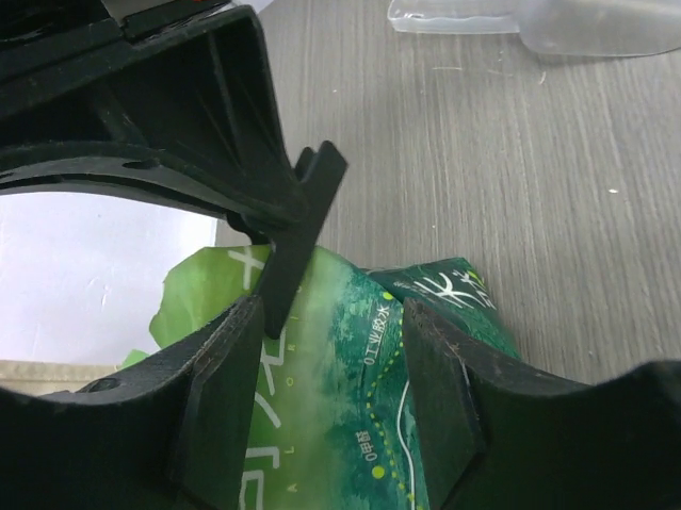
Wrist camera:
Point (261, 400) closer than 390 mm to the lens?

yes

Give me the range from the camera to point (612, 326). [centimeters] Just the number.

22.3

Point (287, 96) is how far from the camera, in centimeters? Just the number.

47.9

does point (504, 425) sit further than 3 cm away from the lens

yes

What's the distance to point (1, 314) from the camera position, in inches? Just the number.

14.8

